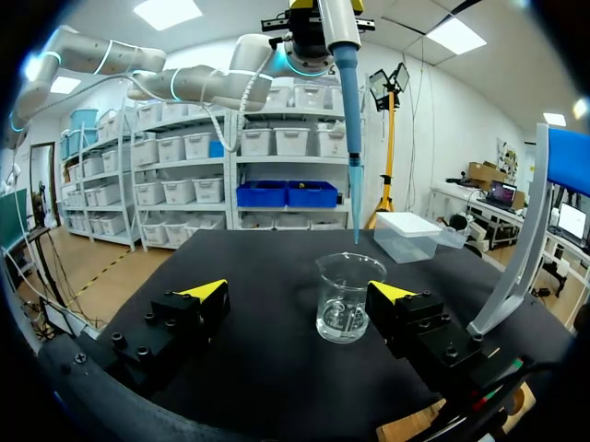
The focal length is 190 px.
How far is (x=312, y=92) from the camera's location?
1423 millimetres

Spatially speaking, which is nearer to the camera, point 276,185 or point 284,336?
point 284,336

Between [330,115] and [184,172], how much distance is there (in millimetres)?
1722

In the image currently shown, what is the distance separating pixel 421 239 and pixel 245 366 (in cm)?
34.3

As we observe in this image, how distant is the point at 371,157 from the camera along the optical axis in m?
2.068

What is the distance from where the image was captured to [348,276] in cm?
18.1

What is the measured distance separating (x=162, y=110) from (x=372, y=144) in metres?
2.302

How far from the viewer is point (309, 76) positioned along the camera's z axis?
1.080 ft

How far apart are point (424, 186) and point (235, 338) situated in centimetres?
272.1

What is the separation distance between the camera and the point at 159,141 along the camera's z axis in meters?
1.422

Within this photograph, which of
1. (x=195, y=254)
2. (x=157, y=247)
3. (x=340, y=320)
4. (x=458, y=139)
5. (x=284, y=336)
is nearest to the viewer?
(x=340, y=320)

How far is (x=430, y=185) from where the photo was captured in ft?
7.194

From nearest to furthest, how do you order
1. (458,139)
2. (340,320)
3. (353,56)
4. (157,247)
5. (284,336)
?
(353,56) → (340,320) → (284,336) → (157,247) → (458,139)

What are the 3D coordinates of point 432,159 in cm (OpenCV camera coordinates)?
(181.4, -75.2, 210.4)

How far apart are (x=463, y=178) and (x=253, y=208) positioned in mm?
2335

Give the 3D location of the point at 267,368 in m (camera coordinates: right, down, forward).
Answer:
(-0.029, 0.142, 0.137)

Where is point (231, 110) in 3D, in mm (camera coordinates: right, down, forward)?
(-560, -874, 1394)

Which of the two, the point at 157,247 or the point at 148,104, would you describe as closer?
the point at 148,104

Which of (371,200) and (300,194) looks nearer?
(300,194)

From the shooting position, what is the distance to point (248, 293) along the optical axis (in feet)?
0.815

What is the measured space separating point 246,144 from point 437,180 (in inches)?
96.96

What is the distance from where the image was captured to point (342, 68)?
100mm

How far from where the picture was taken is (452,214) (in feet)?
7.232
